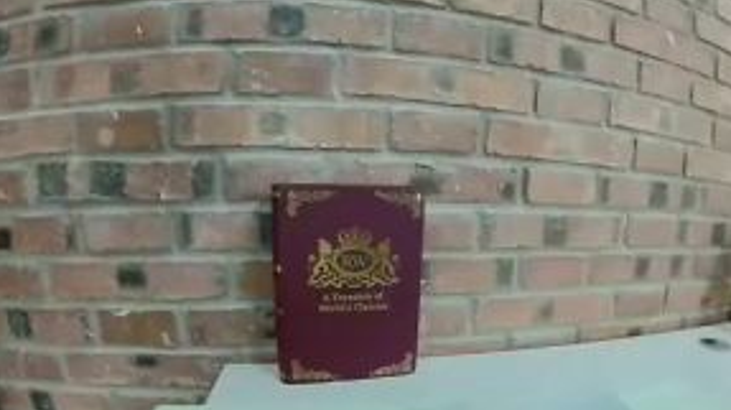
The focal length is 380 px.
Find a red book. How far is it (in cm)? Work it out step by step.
Position in the image: (347, 245)
Endpoints: (276, 282), (418, 282)
Apparent size = 418 − 276 = 142 px
Real size ≈ 15.3 cm
Depth = focal length × real size ÷ apparent size = 380 × 15.3 ÷ 142 = 40.9 cm
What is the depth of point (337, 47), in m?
0.401
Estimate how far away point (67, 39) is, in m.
0.329
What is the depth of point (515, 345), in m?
0.522
